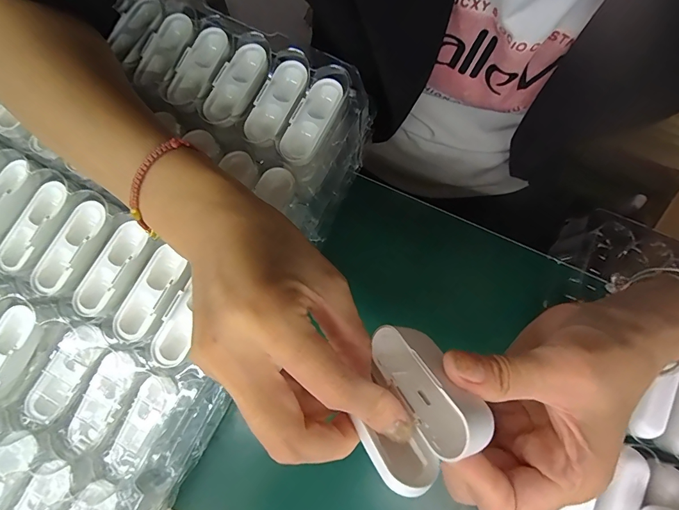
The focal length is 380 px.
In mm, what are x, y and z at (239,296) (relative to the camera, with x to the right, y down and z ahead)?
(-36, 15, 137)

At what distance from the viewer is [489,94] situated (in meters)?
0.293

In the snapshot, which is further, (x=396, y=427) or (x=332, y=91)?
(x=332, y=91)

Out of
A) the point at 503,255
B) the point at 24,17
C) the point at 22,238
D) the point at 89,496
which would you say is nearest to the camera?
the point at 24,17

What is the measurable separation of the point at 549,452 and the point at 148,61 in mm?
348

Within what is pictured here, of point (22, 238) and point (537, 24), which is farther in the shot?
point (22, 238)

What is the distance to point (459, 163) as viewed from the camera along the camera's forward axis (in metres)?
0.412

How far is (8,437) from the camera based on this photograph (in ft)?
0.783

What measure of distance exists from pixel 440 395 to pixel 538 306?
179 mm

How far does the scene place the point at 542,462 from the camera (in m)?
0.169

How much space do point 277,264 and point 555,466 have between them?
148 millimetres

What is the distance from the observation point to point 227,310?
137mm

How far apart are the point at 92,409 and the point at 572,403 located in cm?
27.2

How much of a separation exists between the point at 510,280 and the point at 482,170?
0.481 ft

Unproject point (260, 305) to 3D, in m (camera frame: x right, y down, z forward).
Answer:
(-0.028, 0.018, 0.135)

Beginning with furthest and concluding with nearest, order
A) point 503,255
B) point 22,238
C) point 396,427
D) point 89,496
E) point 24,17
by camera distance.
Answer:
1. point 503,255
2. point 22,238
3. point 89,496
4. point 24,17
5. point 396,427

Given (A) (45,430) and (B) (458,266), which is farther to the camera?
(B) (458,266)

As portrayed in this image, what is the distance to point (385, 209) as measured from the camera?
350 millimetres

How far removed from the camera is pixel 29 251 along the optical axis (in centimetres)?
24.4

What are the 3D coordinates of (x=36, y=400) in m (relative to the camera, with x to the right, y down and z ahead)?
(-0.195, 0.094, 0.246)

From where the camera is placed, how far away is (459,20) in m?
0.247

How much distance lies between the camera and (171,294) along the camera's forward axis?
0.238 metres

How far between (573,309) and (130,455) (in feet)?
0.898
